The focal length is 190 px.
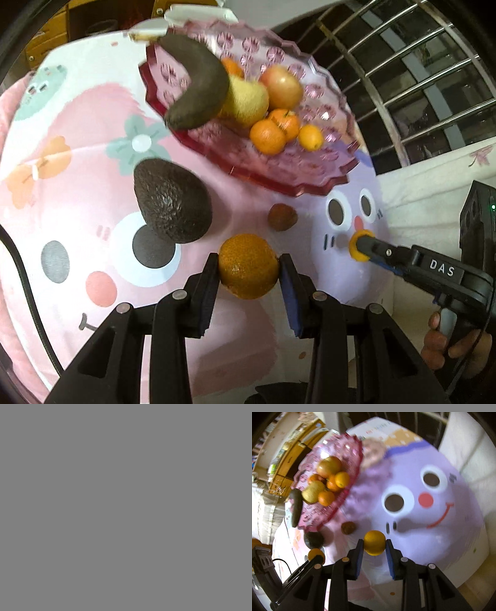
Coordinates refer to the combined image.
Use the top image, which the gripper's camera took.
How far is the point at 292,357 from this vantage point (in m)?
0.183

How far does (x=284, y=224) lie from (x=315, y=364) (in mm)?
157

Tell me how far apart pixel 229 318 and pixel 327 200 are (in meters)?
0.202

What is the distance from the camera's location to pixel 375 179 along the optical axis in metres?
0.359

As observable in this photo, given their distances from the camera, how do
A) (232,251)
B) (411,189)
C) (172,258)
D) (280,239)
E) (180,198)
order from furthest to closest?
(411,189), (280,239), (172,258), (180,198), (232,251)

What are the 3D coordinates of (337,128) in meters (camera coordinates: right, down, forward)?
(0.127, -0.104, 0.236)

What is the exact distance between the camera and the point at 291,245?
21.8cm

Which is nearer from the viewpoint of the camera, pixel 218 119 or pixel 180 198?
pixel 180 198

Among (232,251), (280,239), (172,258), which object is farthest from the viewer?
(280,239)

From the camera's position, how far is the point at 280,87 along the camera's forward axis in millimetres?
198

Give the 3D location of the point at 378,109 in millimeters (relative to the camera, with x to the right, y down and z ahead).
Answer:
(373, -270, 410)

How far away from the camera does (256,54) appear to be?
0.769 feet

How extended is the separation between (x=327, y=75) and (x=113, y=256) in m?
0.369

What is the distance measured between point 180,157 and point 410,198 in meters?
0.414

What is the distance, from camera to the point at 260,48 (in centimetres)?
23.0

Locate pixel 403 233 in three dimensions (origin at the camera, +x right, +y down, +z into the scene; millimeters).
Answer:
(333, 62, 307)

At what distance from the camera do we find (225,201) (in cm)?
19.6

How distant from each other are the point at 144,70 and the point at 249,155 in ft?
0.432

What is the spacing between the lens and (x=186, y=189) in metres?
0.131

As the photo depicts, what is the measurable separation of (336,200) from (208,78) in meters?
0.242

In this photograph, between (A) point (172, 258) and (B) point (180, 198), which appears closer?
(B) point (180, 198)

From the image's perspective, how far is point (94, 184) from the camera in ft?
0.461

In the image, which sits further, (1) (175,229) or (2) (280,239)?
(2) (280,239)
